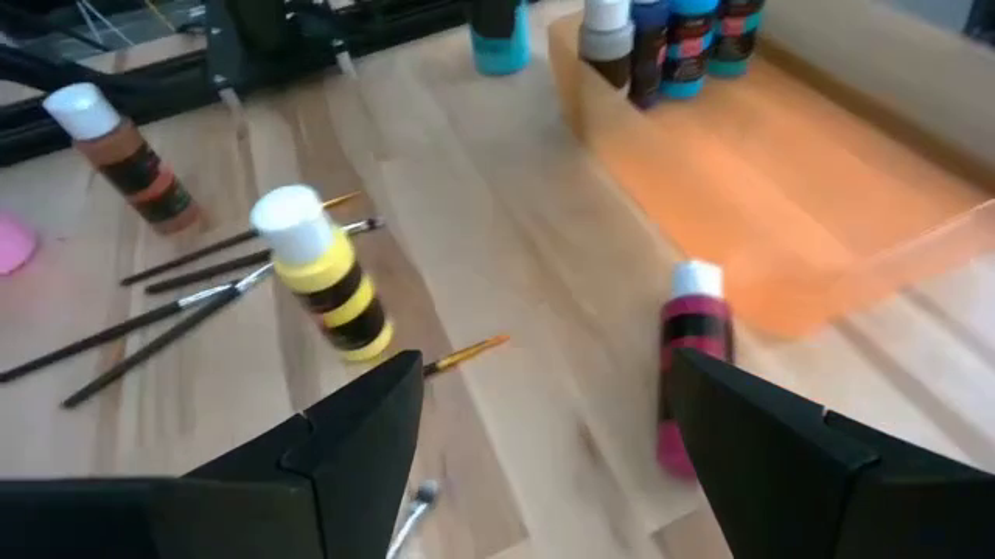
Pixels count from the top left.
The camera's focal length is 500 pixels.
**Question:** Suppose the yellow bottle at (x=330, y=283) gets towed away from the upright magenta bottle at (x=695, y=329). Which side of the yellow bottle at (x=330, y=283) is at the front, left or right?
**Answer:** left

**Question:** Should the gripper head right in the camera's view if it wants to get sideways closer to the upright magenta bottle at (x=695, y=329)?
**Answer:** yes

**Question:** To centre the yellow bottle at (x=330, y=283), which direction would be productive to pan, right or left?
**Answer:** left

